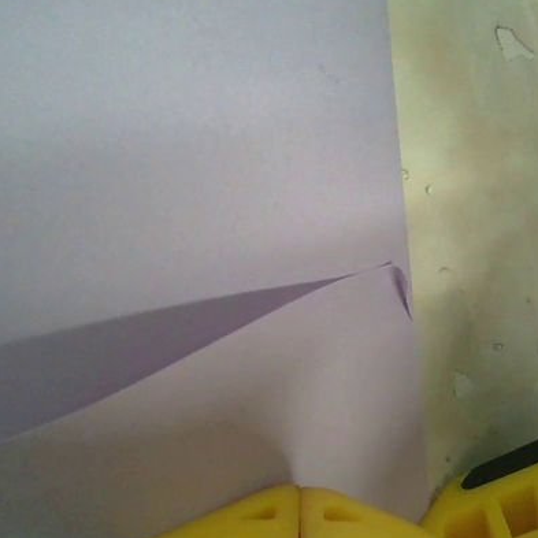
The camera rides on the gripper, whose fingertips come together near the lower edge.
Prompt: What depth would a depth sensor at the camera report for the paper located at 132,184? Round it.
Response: The paper located at 132,184 is at a depth of 3 inches.

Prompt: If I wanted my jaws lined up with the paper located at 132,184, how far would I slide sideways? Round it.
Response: The lateral offset of the paper located at 132,184 from the gripper fingertips is 1 inch to the left.

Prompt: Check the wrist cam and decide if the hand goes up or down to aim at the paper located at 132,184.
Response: Seen from the hand camera, aiming at the paper located at 132,184 calls for a shift up.

